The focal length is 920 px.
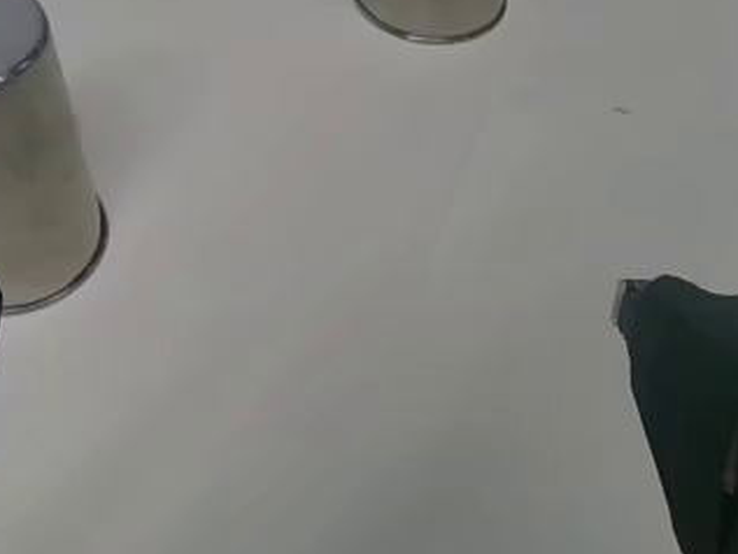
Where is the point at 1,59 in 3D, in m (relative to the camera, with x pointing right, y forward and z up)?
(-0.083, 0.197, 0.049)

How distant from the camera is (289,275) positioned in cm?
25.7

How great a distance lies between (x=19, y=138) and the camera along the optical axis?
20.8 cm

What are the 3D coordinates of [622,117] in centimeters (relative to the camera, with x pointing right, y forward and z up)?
(8.3, 31.5, 5.3)

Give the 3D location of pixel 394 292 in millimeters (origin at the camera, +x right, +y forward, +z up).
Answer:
(6, 256, -4)

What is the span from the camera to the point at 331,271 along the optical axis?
25.9cm

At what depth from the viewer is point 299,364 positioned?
0.239 metres

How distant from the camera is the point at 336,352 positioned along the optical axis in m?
0.243

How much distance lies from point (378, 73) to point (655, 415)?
0.230 meters

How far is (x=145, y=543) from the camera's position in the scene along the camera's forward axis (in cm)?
20.3

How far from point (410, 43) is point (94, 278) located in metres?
0.143

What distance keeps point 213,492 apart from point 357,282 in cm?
7.3

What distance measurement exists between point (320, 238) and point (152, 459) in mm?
82

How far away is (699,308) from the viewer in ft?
0.309

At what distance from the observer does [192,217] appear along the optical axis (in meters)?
0.267

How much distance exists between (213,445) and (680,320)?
5.87 inches

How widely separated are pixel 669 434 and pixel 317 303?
0.533ft

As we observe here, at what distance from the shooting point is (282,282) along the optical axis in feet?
0.840
